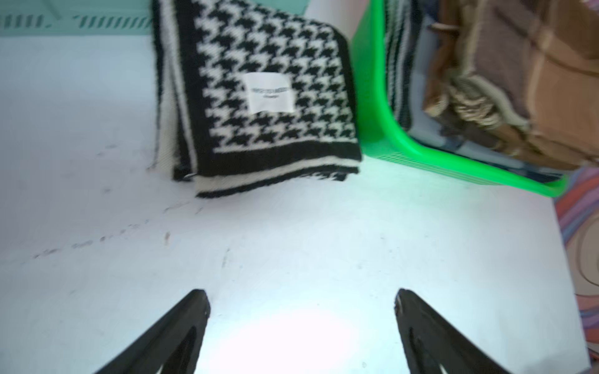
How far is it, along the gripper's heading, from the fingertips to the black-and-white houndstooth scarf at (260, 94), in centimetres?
16.4
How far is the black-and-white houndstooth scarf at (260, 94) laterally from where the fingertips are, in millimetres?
40 to the left
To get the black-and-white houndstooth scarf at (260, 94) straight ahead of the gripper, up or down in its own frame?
up
